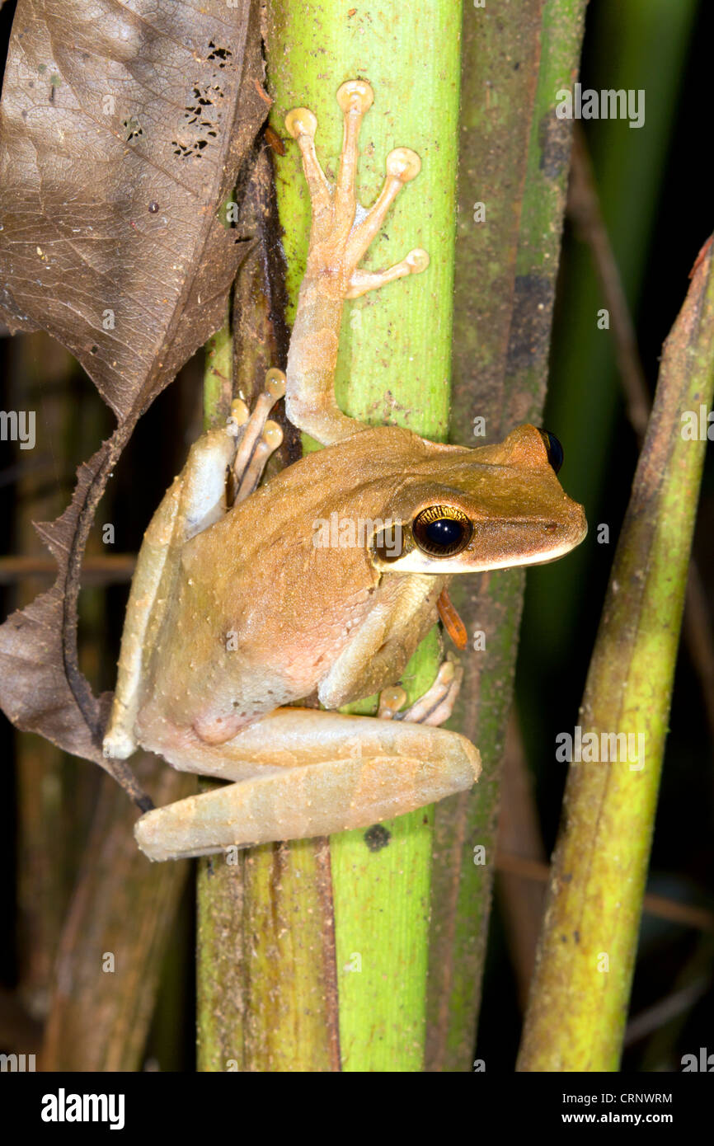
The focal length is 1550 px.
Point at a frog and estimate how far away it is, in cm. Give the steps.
Location: (321, 572)
Opposite edges: (258, 841), (413, 153)
Apparent size = √((413 − 258)² + (841 − 153)²) = 705 px
Real size ≈ 5.8 cm
Distance = focal length × real size ÷ apparent size = 1550 × 5.8 ÷ 705 = 12.8 cm
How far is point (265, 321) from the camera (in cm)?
11.8
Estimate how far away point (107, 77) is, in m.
0.110
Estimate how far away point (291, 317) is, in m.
0.118
